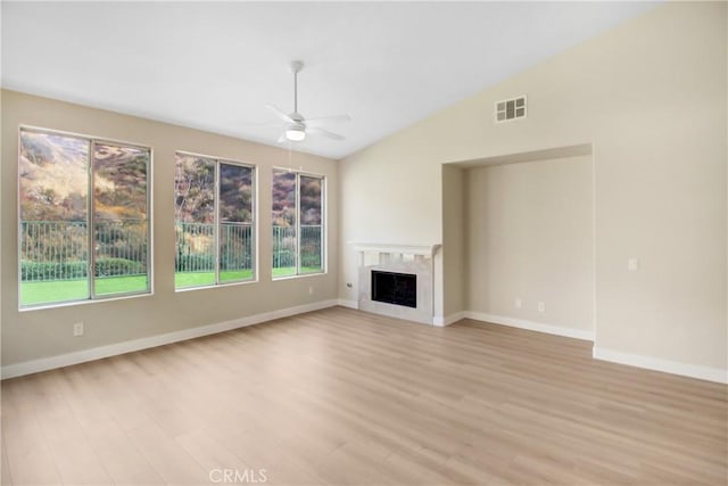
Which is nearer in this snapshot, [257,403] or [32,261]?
[257,403]

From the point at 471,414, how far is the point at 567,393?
1.05 metres

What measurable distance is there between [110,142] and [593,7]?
5481 mm

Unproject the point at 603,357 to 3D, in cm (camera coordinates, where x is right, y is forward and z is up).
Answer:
(272, 406, -131)

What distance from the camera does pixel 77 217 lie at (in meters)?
4.07

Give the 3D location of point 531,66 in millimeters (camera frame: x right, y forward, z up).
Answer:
(2131, 4539, 2240)

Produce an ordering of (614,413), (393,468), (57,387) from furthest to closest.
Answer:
(57,387) → (614,413) → (393,468)

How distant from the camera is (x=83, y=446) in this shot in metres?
2.46

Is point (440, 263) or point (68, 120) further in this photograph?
point (440, 263)

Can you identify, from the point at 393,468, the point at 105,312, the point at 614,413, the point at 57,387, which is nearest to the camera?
the point at 393,468

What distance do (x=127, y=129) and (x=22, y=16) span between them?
5.57 feet

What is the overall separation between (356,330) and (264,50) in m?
3.75

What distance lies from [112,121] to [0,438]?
332 centimetres

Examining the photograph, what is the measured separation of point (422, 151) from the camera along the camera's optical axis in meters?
5.73

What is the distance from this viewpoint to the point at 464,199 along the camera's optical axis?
19.7 feet

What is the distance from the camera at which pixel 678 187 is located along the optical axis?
3.65m

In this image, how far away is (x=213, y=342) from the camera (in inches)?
188

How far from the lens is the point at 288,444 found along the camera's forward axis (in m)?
2.47

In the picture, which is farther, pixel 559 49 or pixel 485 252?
pixel 485 252

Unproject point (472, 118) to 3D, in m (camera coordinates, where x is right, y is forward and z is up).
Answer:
(1.56, 5.13, 1.78)

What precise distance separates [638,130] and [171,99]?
523cm

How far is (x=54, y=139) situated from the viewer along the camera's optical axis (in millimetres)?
3936

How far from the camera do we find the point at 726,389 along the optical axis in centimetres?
331
